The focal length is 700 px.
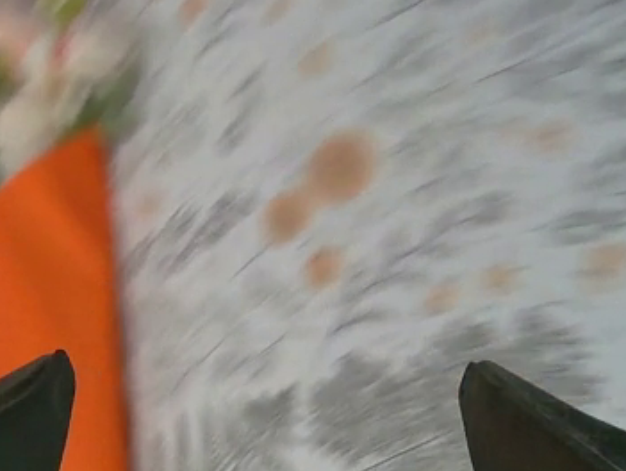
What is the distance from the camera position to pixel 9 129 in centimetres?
45.1

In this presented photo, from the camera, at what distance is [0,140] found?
1.489 feet

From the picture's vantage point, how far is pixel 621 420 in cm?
29.5

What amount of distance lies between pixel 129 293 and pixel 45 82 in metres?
0.147

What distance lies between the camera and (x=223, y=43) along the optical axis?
1.441ft

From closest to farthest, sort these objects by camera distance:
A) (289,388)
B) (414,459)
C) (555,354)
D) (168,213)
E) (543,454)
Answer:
(543,454) → (555,354) → (414,459) → (289,388) → (168,213)

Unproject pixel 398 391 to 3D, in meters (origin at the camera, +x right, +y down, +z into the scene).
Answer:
(0.042, 0.077, 0.344)

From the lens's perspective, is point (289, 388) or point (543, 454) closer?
point (543, 454)

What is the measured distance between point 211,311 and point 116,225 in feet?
0.326

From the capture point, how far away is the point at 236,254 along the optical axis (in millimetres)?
406

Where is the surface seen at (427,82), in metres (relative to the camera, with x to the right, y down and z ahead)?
(0.058, -0.077, 0.367)

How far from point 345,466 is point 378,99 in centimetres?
19.2

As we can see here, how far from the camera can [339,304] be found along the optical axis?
1.208 feet

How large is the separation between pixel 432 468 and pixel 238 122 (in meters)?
0.225

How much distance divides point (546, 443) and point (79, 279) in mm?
363

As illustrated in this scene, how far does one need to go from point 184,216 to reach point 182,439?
13.4 centimetres

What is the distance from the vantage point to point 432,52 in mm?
369

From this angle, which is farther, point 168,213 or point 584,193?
point 168,213

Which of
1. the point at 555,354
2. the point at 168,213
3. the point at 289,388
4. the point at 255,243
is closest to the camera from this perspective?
the point at 555,354

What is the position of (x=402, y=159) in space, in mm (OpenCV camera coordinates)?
(45, -38, 366)

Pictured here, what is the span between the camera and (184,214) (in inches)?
16.96

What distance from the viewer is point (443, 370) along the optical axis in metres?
0.335

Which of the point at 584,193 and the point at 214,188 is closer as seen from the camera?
the point at 584,193
